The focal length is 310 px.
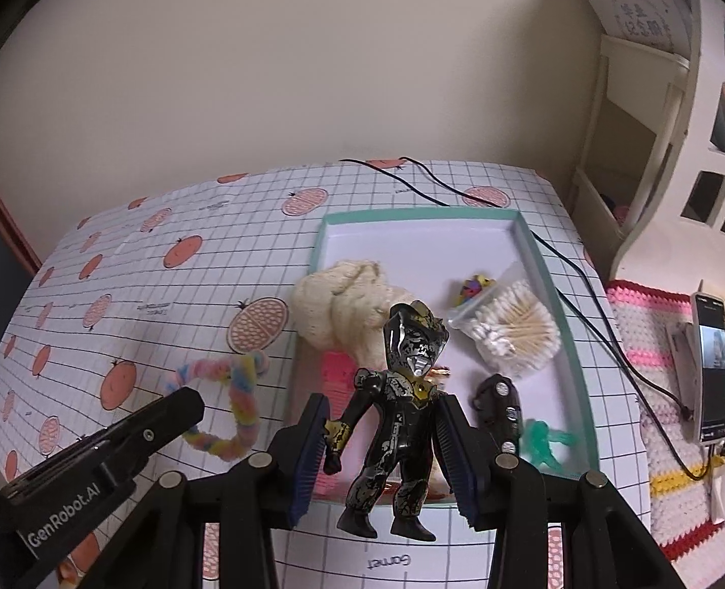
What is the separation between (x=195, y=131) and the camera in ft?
1.629

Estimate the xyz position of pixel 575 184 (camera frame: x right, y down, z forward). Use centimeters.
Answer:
(39.7, -22.0, 46.3)

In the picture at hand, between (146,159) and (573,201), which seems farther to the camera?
(146,159)

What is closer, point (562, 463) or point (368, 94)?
point (562, 463)

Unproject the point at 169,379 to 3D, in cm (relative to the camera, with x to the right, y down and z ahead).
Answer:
(-20.3, 8.4, 27.1)

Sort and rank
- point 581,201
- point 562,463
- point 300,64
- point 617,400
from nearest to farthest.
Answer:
point 562,463 < point 617,400 < point 300,64 < point 581,201

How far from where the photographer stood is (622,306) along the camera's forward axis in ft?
0.860

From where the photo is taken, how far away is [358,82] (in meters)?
0.422

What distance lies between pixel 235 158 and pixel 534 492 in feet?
2.136

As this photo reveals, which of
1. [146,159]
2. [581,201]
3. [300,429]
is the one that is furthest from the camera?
[146,159]

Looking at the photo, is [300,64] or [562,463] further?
[300,64]

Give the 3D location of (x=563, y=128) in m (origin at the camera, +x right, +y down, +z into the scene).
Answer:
(0.343, -0.302, 0.405)

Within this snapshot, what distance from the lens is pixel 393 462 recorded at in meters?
0.099

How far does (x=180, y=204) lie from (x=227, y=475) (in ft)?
1.952

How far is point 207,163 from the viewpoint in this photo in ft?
1.802

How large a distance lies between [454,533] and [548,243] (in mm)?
331

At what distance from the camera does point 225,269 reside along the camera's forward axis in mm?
365

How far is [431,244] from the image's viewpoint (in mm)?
339

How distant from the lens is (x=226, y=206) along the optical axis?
18.33 inches

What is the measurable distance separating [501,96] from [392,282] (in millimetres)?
381

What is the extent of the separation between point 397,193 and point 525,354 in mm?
294

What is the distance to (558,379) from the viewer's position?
0.222 metres

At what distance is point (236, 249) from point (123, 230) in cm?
37.2
